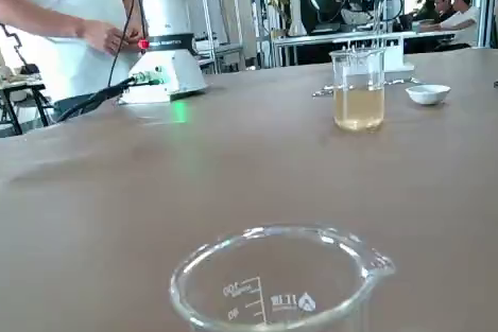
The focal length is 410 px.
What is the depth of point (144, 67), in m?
1.037
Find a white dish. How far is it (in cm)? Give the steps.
Location: (426, 93)
Endpoints: (409, 94), (446, 94)
Span in the image = 446 - 409 = 37 px
True span ≈ 5.7 cm
Distance from the camera = focal length · true span / span in the image = 410 · 5.7 / 37 = 63.2 cm
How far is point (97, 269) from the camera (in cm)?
27.6
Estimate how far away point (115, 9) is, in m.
1.371
